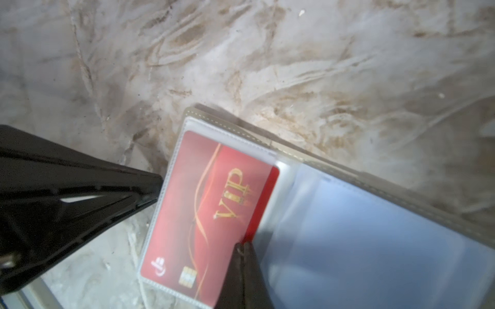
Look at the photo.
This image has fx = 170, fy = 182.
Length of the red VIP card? 0.085 m
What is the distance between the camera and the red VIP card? 0.093 m
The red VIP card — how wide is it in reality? 0.054 m
